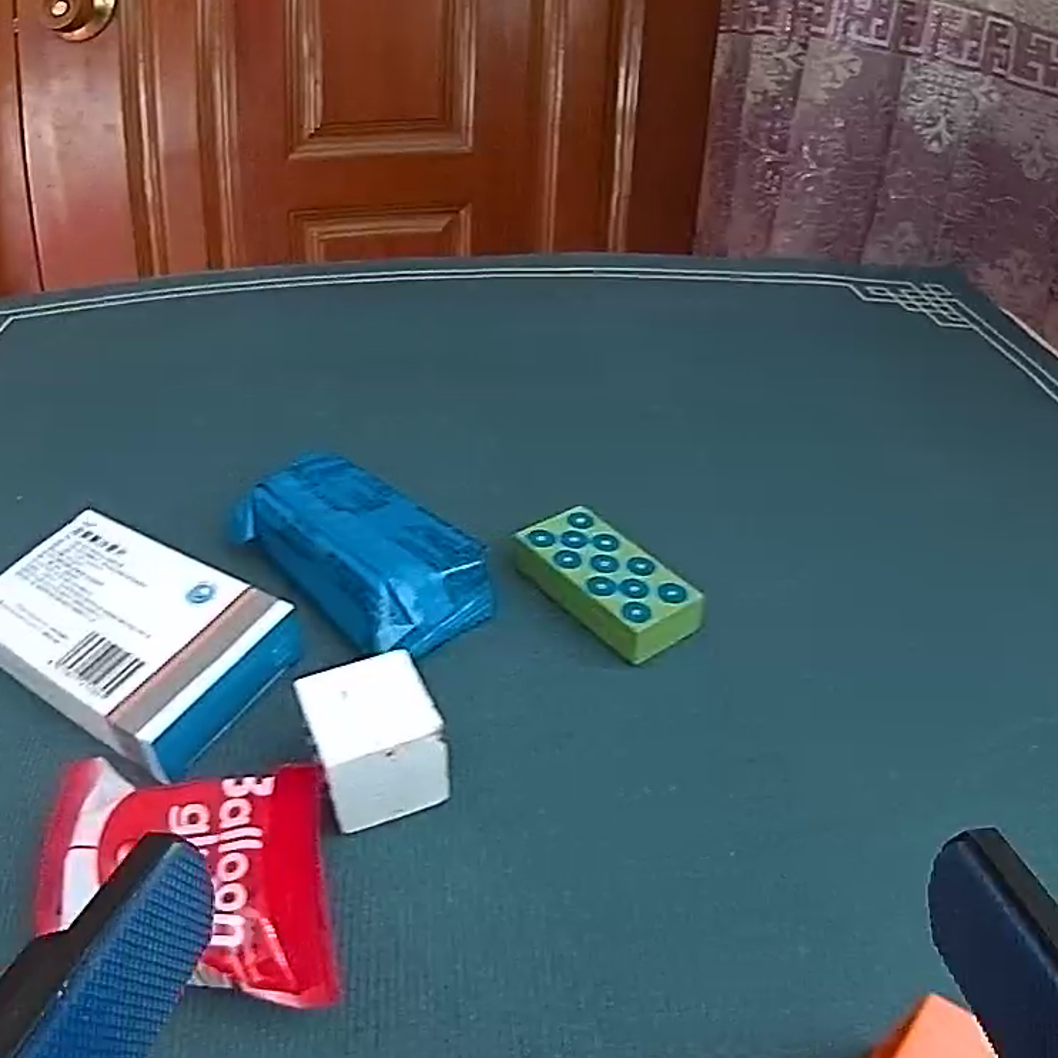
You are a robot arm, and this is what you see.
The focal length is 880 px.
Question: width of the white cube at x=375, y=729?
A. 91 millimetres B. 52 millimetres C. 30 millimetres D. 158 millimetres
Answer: C

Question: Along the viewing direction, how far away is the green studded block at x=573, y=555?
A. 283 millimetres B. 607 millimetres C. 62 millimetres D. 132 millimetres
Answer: A

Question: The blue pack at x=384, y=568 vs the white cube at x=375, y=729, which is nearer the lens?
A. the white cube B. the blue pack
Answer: A

